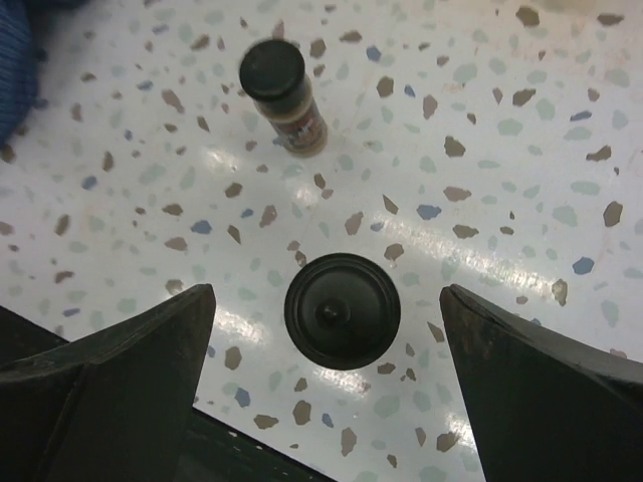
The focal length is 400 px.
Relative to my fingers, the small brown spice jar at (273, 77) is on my left.
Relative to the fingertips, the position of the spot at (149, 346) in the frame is lower.
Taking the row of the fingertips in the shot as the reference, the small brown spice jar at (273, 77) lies above it.
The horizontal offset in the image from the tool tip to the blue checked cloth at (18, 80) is 27.9 cm to the left.
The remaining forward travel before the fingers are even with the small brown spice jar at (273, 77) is 14.3 cm.
